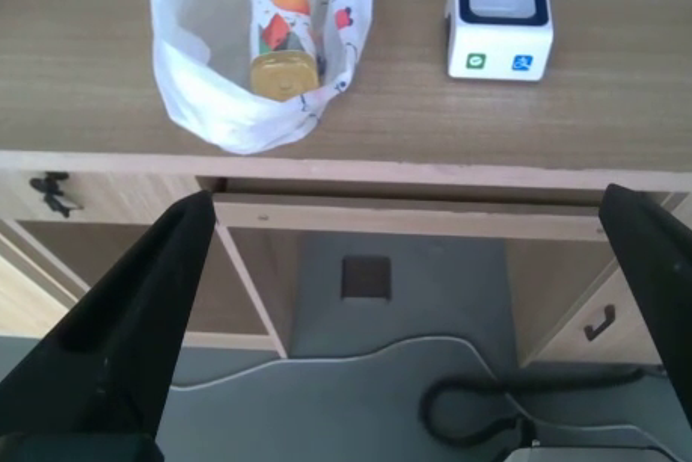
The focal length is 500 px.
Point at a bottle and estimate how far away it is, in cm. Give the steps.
Pixel: (284, 44)
Endpoints: (251, 33), (311, 33)
Size in pixels = 311 - 251 = 60 px
Real size ≈ 5.6 cm
Distance from the camera = focal length * real size / size in pixels = 500 * 5.6 / 60 = 46.7 cm
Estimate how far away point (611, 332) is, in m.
0.843
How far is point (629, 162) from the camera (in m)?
0.453
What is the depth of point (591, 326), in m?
0.817
